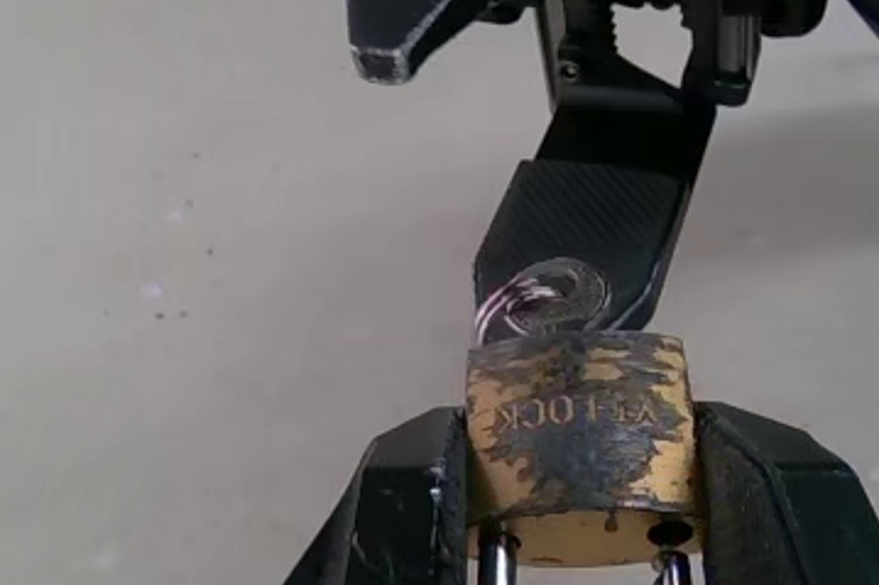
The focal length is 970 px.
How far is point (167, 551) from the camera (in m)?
0.221
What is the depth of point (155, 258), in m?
0.291
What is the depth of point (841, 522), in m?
0.072
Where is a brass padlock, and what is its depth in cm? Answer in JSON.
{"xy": [576, 414], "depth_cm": 9.5}
